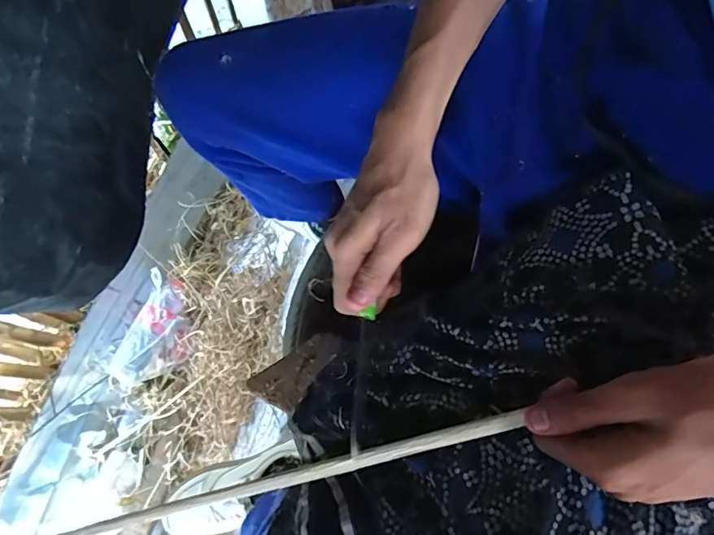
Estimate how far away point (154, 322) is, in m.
0.980
